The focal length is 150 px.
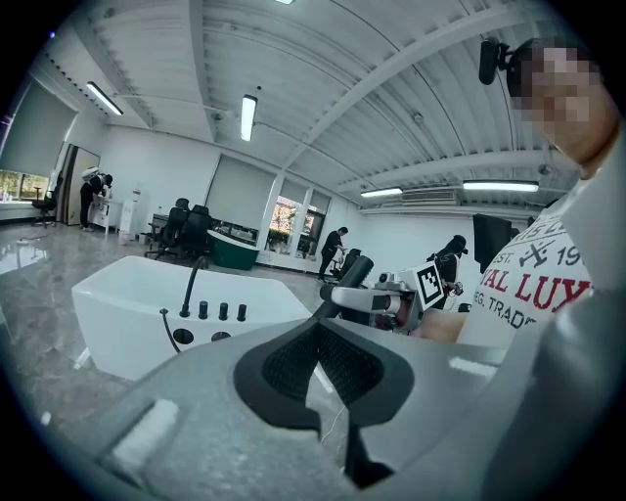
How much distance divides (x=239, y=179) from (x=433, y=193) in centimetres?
457.3

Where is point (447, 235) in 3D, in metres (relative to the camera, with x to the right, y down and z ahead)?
(2.971, -0.259, 2.615)

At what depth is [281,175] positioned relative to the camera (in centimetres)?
378.0

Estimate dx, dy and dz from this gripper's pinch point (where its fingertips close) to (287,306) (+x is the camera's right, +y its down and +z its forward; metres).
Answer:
(-0.207, 0.390, 0.926)

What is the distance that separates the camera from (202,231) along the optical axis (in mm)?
2527

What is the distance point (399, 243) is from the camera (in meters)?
3.67

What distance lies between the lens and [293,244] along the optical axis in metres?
4.26

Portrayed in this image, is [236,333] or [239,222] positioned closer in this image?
[236,333]

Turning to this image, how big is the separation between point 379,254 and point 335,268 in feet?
5.12

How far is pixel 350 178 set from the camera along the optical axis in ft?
11.63

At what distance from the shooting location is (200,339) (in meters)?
0.55

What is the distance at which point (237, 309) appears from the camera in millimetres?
788

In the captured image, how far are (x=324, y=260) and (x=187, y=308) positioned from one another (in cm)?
374.9

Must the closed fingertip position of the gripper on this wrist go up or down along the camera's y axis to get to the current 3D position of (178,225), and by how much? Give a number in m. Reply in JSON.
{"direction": "up", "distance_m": 0.427}

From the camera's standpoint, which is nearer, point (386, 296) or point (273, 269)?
point (386, 296)

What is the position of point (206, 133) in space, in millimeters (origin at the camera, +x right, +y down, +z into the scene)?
(-2325, -2468, 2296)

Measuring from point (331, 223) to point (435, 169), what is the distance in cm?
320.5

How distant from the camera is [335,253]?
13.811 feet

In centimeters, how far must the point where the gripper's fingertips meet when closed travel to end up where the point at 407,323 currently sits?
16.5

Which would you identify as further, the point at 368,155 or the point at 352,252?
the point at 352,252

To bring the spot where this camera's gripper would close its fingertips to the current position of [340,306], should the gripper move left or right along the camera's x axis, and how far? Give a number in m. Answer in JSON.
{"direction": "right", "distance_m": 0.032}

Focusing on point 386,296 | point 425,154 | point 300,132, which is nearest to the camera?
point 386,296

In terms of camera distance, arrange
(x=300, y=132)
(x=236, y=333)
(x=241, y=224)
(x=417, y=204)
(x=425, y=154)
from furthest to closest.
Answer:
(x=241, y=224) > (x=417, y=204) > (x=300, y=132) > (x=425, y=154) > (x=236, y=333)

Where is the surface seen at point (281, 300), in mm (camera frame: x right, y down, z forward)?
(-259, 427, 1110)

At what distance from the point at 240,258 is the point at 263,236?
1.04m

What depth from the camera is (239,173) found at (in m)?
3.35

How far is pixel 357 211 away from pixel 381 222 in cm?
100.7
